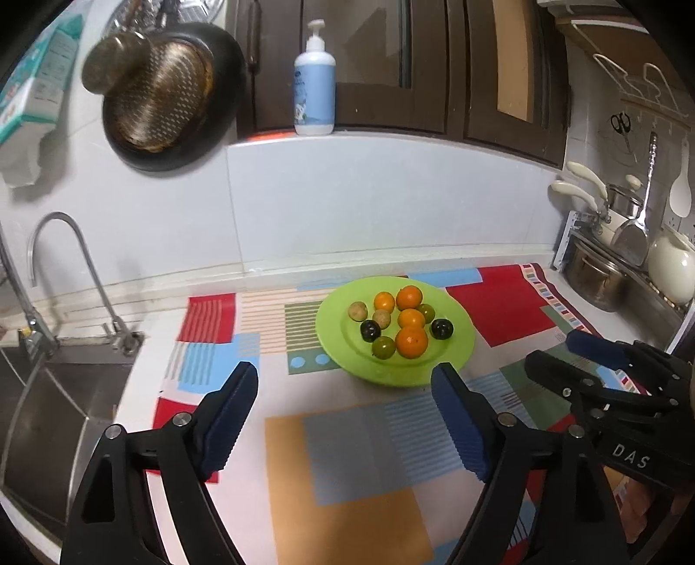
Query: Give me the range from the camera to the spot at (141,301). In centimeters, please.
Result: It's about 38.4cm away.
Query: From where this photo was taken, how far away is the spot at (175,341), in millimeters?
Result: Maybe 341mm.
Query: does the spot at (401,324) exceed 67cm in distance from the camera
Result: No.
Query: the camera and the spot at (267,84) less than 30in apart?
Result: Yes.
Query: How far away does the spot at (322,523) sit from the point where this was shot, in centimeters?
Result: Estimated at 16.6cm.
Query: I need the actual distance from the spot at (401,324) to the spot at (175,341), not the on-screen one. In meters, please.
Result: Just about 0.334m.
